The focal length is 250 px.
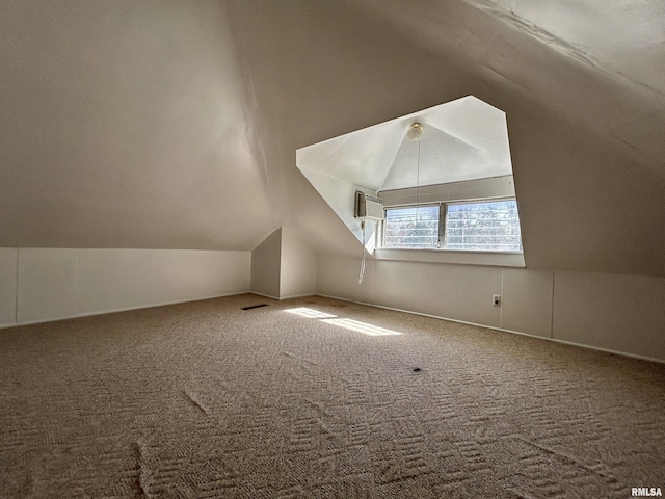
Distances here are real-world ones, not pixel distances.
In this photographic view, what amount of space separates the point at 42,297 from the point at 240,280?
7.77 ft

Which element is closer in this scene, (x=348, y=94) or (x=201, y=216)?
(x=348, y=94)

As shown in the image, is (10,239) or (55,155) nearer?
(55,155)

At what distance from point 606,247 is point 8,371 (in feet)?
14.7

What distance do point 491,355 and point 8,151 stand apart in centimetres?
407

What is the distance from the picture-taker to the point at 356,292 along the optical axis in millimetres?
4137

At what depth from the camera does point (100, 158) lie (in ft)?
7.20

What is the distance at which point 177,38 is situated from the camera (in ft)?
5.97

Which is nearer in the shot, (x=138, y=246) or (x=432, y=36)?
(x=432, y=36)

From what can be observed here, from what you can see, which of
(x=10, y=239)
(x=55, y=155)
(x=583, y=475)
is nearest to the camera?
(x=583, y=475)

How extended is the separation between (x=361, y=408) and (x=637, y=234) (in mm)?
2343

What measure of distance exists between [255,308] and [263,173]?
186 centimetres

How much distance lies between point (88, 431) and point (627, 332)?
387cm

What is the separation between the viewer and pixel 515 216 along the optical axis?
282 centimetres

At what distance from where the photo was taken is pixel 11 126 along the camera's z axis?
174 centimetres

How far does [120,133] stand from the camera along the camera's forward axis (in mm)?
2104

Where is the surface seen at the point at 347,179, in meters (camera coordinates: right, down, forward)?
(0.20, -0.95, 3.43)

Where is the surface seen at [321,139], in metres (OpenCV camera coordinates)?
(-0.11, -1.06, 2.46)

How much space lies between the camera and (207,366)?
183cm

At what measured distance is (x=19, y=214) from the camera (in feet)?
7.48

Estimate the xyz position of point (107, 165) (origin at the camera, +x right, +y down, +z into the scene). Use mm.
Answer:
(-2017, -750, 2273)

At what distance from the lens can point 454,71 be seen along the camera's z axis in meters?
1.46

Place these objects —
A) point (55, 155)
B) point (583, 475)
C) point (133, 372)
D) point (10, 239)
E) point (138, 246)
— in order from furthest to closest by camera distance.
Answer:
point (138, 246)
point (10, 239)
point (55, 155)
point (133, 372)
point (583, 475)
